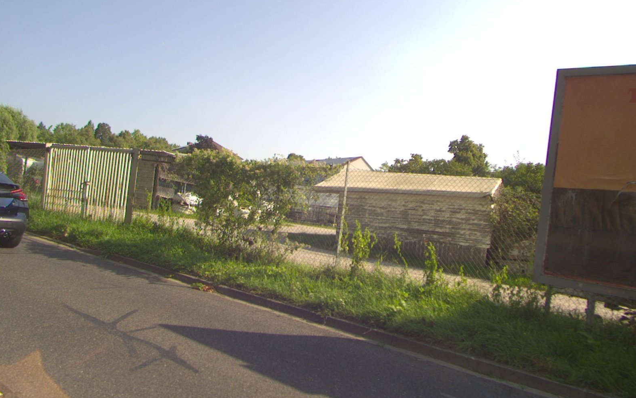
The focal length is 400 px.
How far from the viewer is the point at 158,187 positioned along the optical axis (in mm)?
18753

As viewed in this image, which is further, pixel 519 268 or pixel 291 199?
pixel 519 268

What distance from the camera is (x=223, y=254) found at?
791 centimetres

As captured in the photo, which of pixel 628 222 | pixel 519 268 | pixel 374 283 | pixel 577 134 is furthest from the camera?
pixel 519 268

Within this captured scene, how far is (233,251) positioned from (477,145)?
80197 millimetres

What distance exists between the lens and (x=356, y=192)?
544 inches

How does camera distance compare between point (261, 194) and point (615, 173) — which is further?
point (261, 194)

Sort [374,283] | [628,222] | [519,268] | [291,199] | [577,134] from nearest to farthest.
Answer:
[628,222], [577,134], [374,283], [291,199], [519,268]

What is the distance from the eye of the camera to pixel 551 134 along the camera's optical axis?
5199 millimetres

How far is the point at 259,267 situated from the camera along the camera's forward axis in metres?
7.27

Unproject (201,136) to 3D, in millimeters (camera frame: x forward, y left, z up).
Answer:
(77020, 22369, 11624)

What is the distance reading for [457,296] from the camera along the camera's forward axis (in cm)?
570

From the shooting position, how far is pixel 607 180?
4.97 m

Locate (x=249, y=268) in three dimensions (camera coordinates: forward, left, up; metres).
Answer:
(6.86, 1.18, -1.15)

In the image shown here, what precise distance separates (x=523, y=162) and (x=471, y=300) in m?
13.4

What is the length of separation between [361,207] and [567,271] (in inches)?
347

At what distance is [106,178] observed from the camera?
34.8ft

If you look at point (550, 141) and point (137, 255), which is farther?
point (137, 255)

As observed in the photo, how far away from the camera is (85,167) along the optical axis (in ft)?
36.6

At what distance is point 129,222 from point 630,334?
32.5 ft

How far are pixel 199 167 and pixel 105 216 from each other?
3.91 metres

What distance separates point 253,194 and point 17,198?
13.3ft

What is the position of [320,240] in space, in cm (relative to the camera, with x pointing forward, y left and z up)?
(1430, -10, -146)
